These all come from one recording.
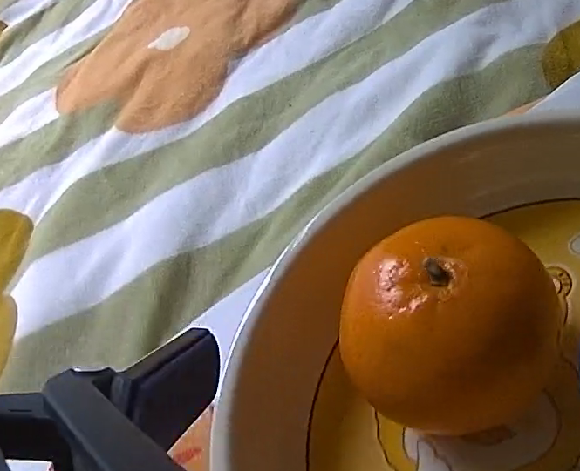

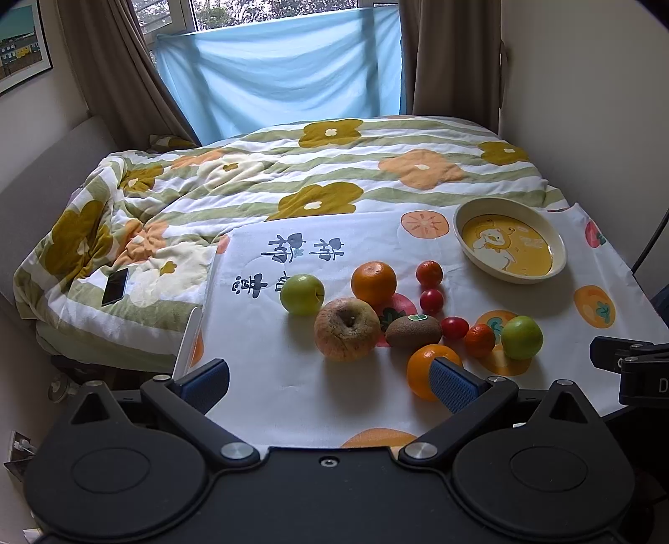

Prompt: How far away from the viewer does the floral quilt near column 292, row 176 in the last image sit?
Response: About 103.4 cm.

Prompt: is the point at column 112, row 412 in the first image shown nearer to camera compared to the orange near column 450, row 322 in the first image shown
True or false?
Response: True.

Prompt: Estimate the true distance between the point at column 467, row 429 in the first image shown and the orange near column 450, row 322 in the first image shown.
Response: About 3.5 cm.

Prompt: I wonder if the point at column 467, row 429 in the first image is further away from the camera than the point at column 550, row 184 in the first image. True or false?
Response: False.

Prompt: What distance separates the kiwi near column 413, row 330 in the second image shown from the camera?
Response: About 33.3 cm.

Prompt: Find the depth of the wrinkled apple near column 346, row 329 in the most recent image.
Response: About 32.1 cm.

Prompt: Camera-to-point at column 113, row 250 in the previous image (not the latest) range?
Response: About 52.7 cm.

